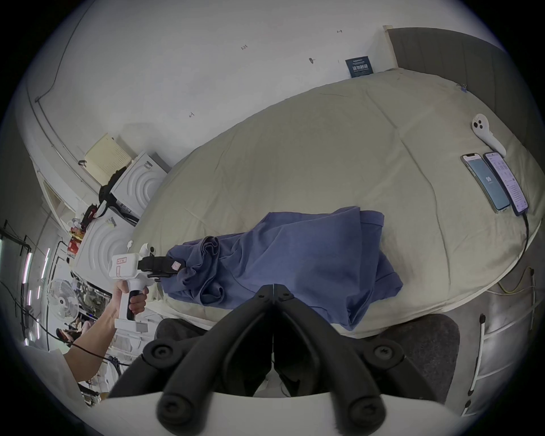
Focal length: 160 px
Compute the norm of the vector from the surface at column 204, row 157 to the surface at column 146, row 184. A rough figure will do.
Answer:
The surface at column 146, row 184 lies at a distance from the surface at column 204, row 157 of about 32 inches.
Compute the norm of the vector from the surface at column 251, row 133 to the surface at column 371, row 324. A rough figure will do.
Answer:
The surface at column 371, row 324 lies at a distance from the surface at column 251, row 133 of about 30 inches.
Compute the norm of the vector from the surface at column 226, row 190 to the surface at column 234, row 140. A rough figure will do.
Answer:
The surface at column 234, row 140 lies at a distance from the surface at column 226, row 190 of about 16 inches.
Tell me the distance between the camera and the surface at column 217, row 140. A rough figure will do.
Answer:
Measured from the camera, the surface at column 217, row 140 is 38 inches away.
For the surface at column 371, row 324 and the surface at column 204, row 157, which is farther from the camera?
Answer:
Of the surface at column 371, row 324 and the surface at column 204, row 157, the camera is farther from the surface at column 204, row 157.
